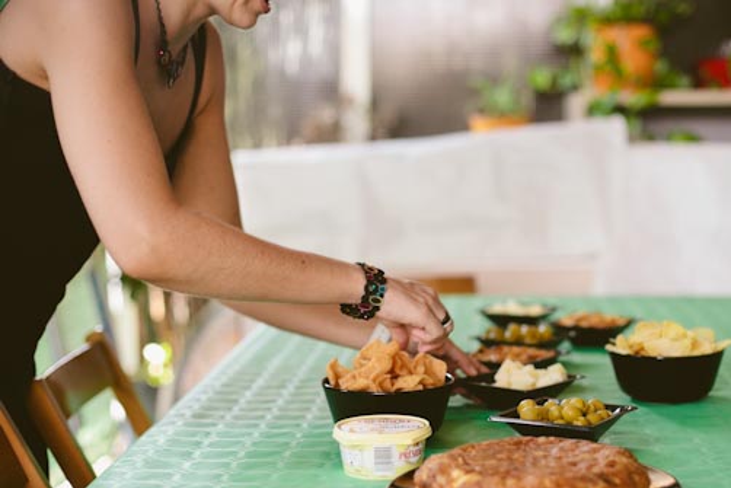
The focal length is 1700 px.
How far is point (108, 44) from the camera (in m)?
1.90
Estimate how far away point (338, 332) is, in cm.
235.2
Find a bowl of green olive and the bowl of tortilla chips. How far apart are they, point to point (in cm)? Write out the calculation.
Bowl of green olive: pixel (562, 417), depth ≈ 190.4 cm
Bowl of tortilla chips: pixel (389, 385), depth ≈ 195.6 cm
Offset in the image plane ≈ 19.9 cm
Depth offset = 195.6 − 190.4 = 5.2 cm
Straight-line distance = √(offset in the image plane² + depth offset²) = √(19.9² + 5.2²) = 20.6 cm
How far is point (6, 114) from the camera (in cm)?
208.9
